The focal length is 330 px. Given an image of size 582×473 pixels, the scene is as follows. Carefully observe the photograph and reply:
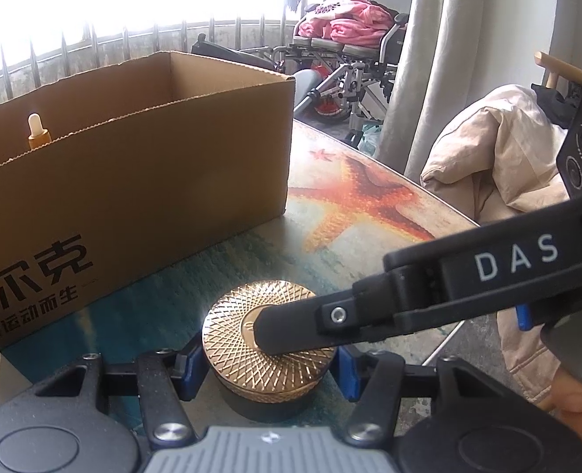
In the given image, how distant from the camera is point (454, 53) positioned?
0.837 metres

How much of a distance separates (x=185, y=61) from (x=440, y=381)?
363mm

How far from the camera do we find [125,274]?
0.196 meters

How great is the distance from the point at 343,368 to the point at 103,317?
0.160m

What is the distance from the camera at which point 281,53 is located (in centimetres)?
130.6

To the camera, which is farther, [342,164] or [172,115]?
[342,164]

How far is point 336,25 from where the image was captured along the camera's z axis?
1.085 m

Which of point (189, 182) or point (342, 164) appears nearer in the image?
point (189, 182)

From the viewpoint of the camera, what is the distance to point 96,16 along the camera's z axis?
3.526 ft

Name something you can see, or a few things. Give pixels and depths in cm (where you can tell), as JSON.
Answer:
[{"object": "brown cardboard box", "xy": [103, 187], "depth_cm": 15.2}, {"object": "dropper bottle", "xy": [39, 132], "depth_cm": 21.7}, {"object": "gold patterned lid", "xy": [229, 340], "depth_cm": 12.3}, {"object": "wheelchair", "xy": [345, 59]}, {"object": "table", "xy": [354, 205], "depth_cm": 30.9}]

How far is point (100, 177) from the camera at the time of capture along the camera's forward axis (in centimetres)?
14.8

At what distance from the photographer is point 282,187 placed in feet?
0.857

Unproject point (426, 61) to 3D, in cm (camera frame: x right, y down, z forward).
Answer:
(46.9, -60.1, 94.0)

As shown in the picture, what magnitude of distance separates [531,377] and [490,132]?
0.333 meters

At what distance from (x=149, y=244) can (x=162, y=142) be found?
0.228 feet

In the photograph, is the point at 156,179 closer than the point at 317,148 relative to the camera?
Yes

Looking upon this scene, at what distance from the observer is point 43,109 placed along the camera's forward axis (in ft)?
0.836

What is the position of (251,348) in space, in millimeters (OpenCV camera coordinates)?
(-15, 43, 120)
